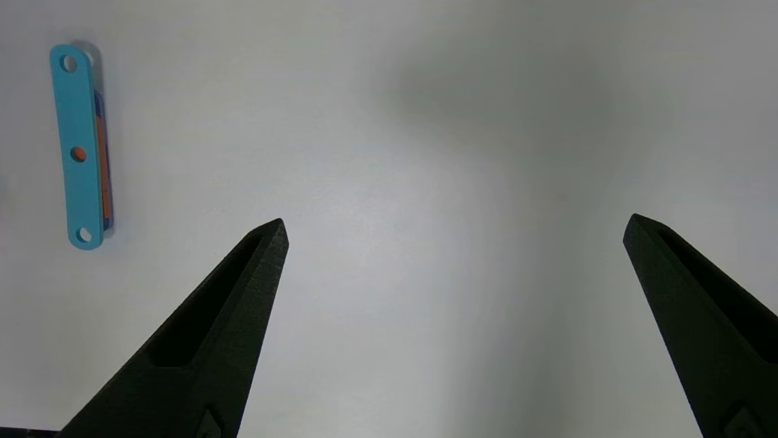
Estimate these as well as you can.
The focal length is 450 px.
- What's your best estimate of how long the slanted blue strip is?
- 0.117 metres.
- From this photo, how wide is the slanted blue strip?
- 0.021 metres.
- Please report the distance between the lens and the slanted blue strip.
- 0.246 metres.
